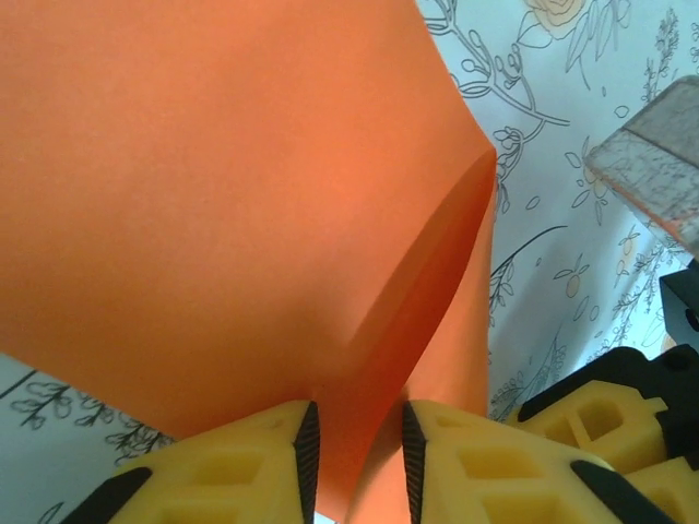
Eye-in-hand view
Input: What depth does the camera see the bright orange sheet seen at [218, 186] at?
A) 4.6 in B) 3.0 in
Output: B
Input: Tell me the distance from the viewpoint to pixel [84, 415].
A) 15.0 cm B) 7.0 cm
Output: B
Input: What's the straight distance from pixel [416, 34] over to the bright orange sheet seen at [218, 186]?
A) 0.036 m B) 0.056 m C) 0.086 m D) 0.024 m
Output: B
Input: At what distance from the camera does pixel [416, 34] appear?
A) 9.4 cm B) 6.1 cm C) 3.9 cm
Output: A
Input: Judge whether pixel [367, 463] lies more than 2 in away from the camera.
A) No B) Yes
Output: B
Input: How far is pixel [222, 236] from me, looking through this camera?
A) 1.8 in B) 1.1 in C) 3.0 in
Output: C
